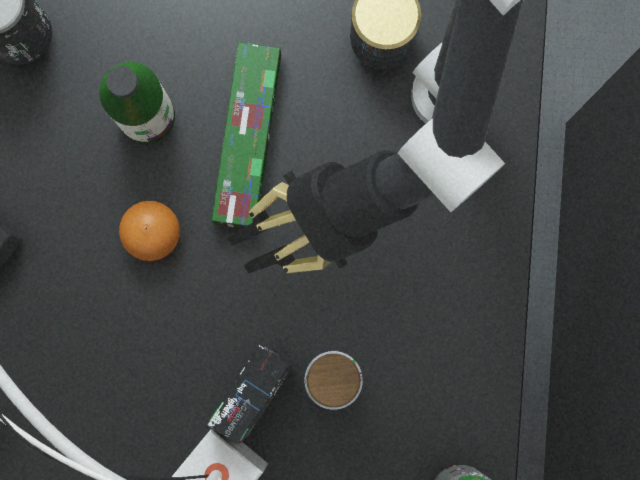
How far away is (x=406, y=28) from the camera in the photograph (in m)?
1.485

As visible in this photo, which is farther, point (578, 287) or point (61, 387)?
point (578, 287)

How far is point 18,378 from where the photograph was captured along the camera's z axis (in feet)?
5.130

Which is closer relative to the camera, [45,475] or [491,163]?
[491,163]

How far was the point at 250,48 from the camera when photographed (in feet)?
5.105

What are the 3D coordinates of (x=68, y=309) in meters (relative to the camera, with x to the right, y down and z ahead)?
(-0.281, 0.078, 1.570)

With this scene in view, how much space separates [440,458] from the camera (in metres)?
1.553

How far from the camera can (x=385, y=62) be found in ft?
5.091

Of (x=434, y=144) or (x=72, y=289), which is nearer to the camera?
(x=434, y=144)

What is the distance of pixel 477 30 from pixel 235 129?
54.7cm

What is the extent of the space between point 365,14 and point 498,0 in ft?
1.595

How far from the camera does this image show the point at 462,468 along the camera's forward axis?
149.3 centimetres

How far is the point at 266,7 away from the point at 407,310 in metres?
0.380

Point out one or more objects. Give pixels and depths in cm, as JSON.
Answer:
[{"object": "box", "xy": [250, 394], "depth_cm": 138.4}, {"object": "jar", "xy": [333, 380], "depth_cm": 143.9}]

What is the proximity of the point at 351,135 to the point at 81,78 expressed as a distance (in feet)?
1.028

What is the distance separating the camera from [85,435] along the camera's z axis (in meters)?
1.557

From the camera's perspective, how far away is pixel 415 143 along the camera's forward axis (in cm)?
112.8

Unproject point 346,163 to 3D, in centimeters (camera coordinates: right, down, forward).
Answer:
(3.0, -8.6, 158.3)
